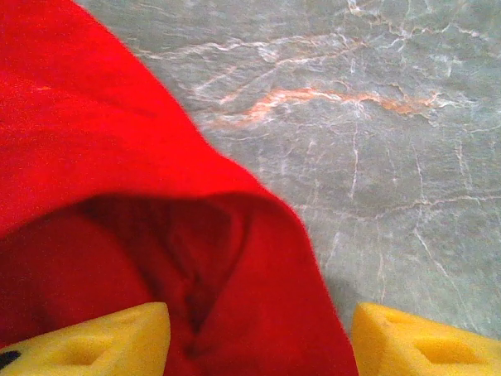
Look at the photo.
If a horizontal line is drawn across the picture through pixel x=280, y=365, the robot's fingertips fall above it.
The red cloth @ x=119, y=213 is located 7 centimeters from the end effector's fingertips.
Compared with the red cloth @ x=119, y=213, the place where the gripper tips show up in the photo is lower.
